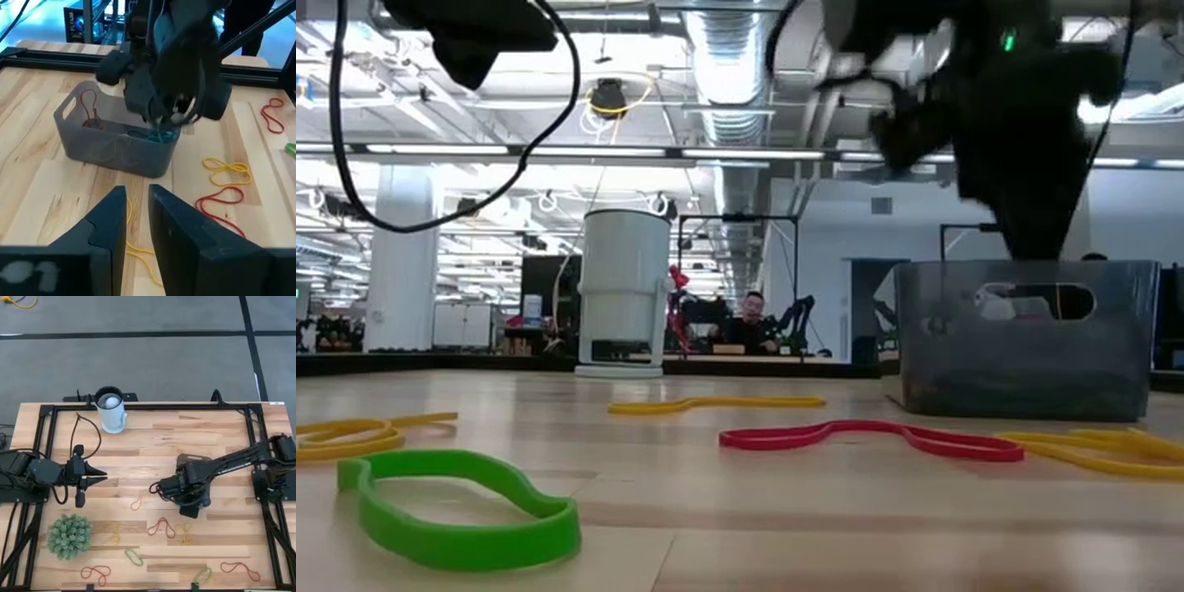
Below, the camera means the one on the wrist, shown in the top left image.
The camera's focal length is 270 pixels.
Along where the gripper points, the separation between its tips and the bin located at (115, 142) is 0.278 meters.
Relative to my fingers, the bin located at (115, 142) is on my left.
